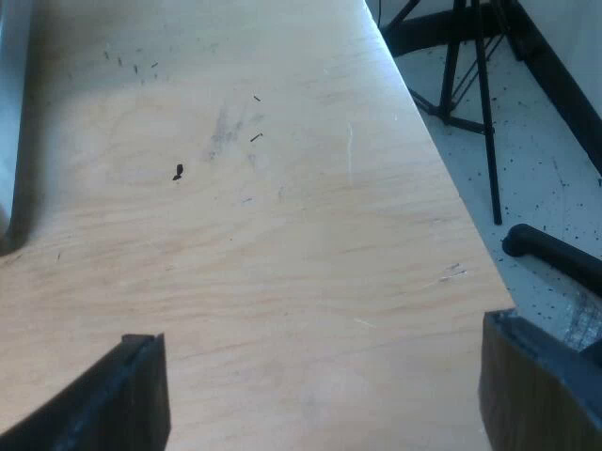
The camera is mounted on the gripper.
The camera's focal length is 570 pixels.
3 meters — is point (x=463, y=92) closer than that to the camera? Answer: yes
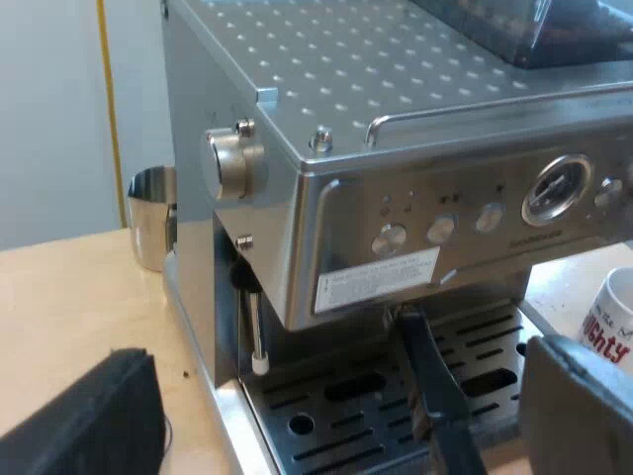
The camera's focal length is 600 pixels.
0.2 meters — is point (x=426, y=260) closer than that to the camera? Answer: no
